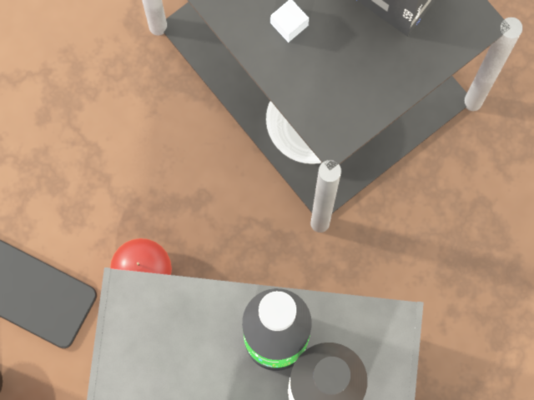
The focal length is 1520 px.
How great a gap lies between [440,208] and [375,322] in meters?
0.336

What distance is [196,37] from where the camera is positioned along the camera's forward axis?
178.1cm

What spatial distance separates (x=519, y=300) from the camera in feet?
5.666

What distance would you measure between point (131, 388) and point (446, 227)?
18.88 inches

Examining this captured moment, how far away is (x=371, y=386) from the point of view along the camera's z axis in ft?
4.700

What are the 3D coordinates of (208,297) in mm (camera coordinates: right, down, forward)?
(-56, 94, 1449)

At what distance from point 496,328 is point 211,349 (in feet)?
1.382

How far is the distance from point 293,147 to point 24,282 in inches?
13.48

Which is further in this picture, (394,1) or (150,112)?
(150,112)

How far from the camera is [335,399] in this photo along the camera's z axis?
1.255 m

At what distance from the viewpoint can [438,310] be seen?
1.725 metres

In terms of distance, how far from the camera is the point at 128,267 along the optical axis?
1.672m

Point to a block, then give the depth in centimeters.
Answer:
(289,20), 146.5 centimeters

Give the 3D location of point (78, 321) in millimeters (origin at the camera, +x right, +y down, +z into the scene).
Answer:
(-213, 137, 1715)

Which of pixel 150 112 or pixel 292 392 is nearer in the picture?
pixel 292 392

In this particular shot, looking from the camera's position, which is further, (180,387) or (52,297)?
(52,297)

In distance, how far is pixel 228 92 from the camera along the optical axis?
5.800 ft

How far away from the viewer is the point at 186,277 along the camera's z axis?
145.3 centimetres
